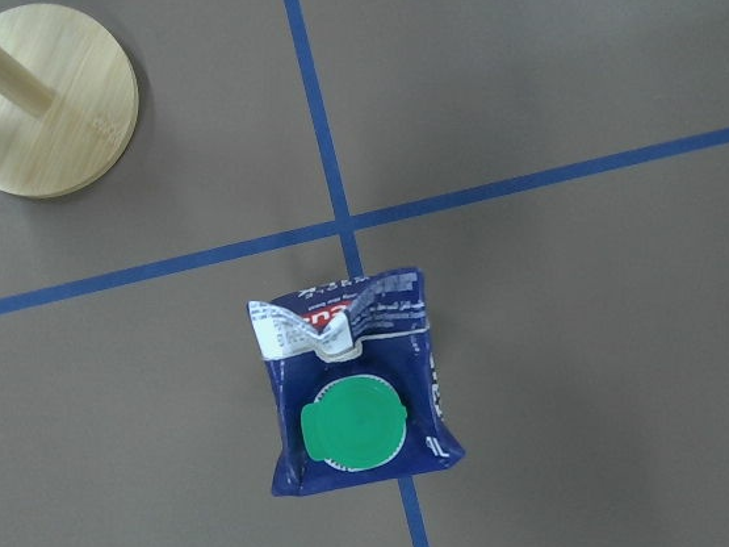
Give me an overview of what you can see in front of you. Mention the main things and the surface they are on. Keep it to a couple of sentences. A dark blue packet with a round green piece on it is on a grey surface marked with crossing blue lines. Part of a round, pale wooden object with a rod is visible in the top left corner.
Taking depth into account, what's the distance between the point @ (356, 381) and the spot at pixel (687, 506)? 306 mm
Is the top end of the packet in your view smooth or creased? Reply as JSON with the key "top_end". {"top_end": "creased"}
The point @ (356, 381) or the spot at pixel (657, 90), which one's closer? the point @ (356, 381)
depth from camera for the spot at pixel (687, 506) 393 mm
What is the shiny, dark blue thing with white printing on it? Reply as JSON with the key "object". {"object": "packet"}
The spot at pixel (603, 370) — depth? 399 mm
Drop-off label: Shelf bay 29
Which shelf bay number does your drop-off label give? The label gives shelf bay 29.
